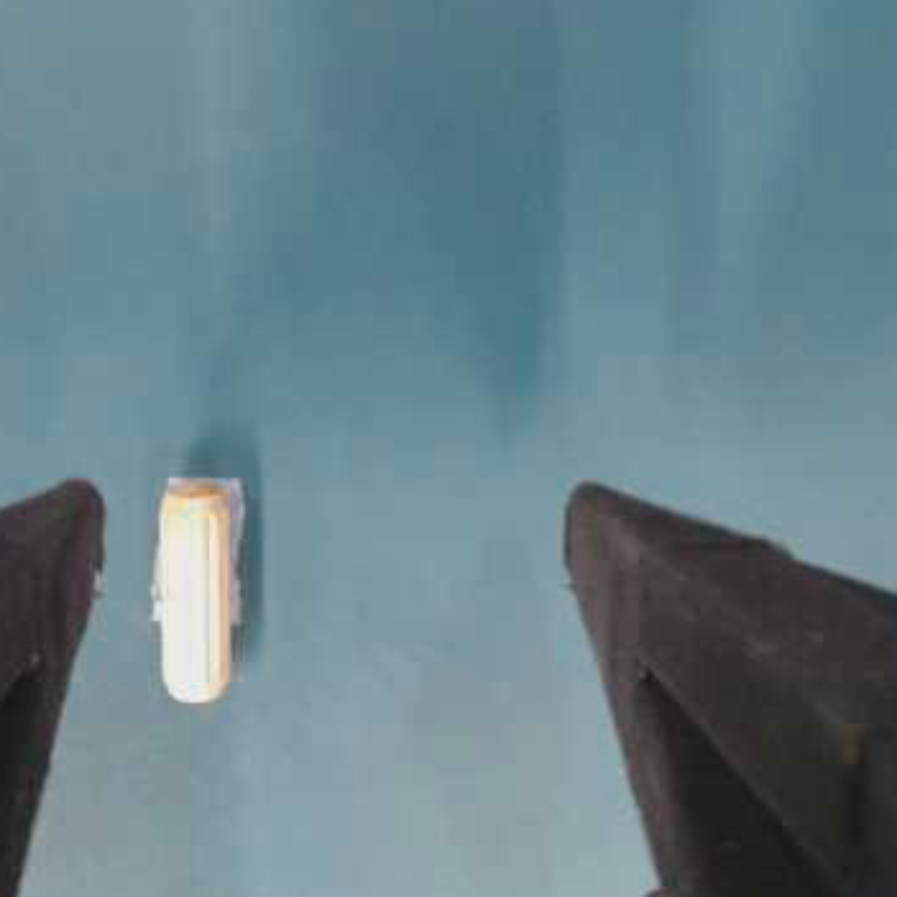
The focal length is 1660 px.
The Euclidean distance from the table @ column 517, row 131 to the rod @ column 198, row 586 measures six centimetres.
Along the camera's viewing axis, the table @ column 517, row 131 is seventeen centimetres out.
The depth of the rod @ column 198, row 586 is seventeen centimetres.
